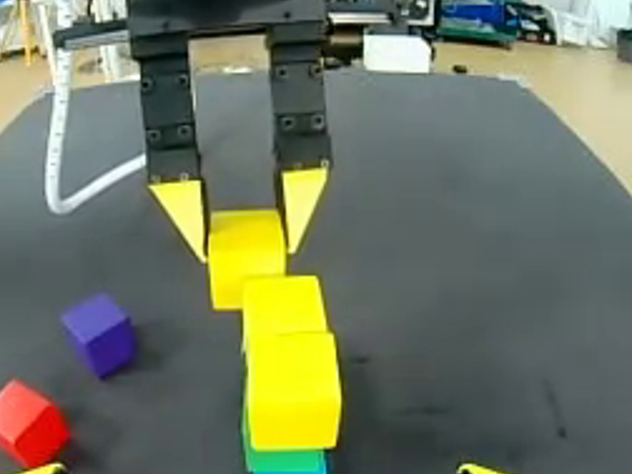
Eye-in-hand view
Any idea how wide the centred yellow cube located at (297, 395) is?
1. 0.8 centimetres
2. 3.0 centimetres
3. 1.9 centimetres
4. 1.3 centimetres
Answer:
2.
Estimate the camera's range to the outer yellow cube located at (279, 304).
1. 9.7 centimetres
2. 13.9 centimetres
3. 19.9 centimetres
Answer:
3.
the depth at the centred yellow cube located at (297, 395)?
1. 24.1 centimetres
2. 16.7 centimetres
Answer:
2.
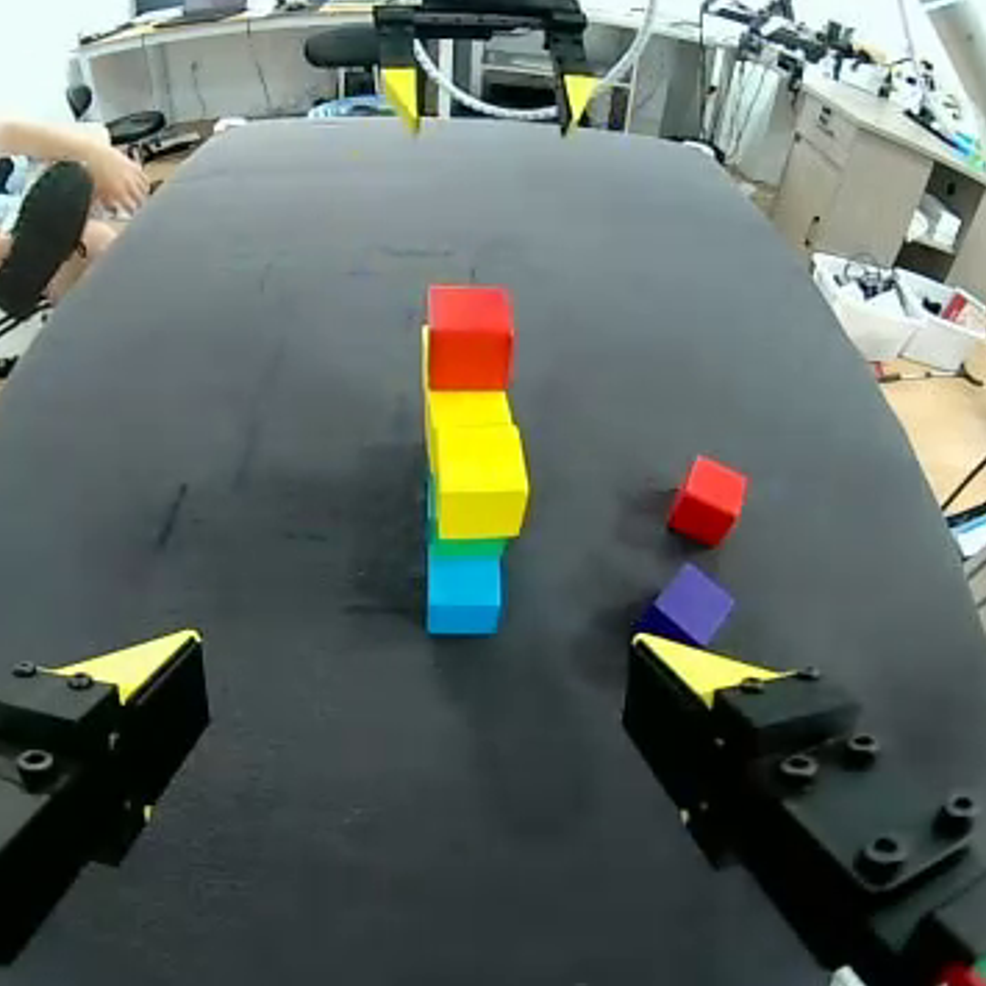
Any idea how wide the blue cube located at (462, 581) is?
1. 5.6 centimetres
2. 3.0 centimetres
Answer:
2.
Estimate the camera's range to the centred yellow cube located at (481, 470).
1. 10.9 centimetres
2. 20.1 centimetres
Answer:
2.
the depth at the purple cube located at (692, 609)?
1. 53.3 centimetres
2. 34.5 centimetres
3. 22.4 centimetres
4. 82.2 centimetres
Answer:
3.
